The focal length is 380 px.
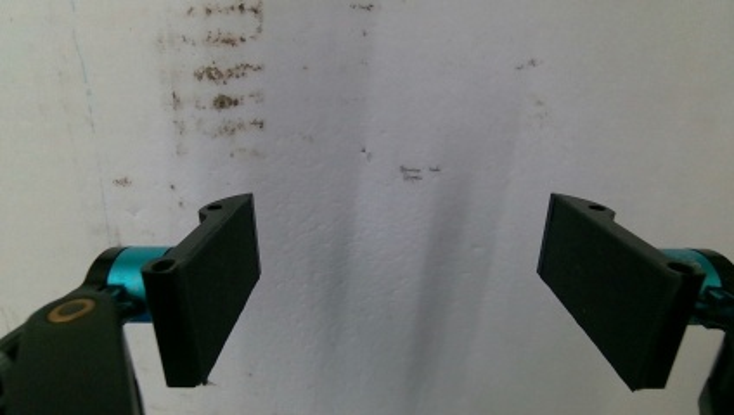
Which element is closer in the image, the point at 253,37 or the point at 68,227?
the point at 253,37

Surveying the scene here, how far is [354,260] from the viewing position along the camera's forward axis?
161 millimetres

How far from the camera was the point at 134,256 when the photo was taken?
0.258 feet

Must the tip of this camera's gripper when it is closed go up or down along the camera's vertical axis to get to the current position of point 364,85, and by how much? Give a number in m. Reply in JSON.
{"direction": "up", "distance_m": 0.054}

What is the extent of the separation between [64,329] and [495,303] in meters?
0.146

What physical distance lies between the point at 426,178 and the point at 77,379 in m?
0.124

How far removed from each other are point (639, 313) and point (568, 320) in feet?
0.324

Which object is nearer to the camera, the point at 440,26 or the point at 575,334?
the point at 440,26

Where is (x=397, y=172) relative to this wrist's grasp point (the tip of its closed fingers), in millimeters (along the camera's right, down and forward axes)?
(2, -21, 39)

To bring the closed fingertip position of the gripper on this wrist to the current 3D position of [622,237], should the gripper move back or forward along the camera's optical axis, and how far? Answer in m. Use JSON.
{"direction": "back", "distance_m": 0.036}

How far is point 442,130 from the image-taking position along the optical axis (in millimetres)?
146

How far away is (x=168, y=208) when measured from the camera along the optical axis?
16.4 centimetres

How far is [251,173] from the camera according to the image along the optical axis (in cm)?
15.7

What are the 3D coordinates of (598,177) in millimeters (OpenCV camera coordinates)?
(91, -11, 145)

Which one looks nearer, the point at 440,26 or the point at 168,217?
the point at 440,26

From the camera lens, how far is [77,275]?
17.5 centimetres

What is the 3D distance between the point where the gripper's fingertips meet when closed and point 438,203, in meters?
0.045

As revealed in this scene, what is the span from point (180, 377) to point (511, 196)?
0.419 ft

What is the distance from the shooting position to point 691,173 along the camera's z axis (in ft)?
0.465

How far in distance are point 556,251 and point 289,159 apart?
10.4 cm

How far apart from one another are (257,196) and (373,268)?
2.29 inches

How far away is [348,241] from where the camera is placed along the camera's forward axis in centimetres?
16.0

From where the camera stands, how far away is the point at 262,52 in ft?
0.479

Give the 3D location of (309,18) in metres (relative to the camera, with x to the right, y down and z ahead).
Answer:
(-0.021, -0.072, 0.142)

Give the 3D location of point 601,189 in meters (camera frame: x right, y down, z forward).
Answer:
(0.093, -0.007, 0.146)
